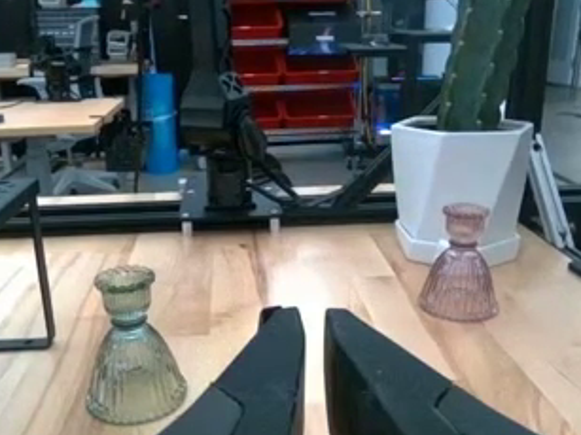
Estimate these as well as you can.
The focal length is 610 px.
For point x=451, y=267 versus point x=292, y=227, closer to the camera is point x=451, y=267.
From the camera's viewpoint, the farther of point x=70, y=226 and point x=532, y=267 is point x=70, y=226.
Depth comparison of point x=542, y=97 and point x=281, y=110: the farther is point x=281, y=110.
In the real scene, point x=70, y=226 and point x=292, y=227 are separated by 28 cm, point to point.
The camera is separated from point x=114, y=33 by 446 cm.
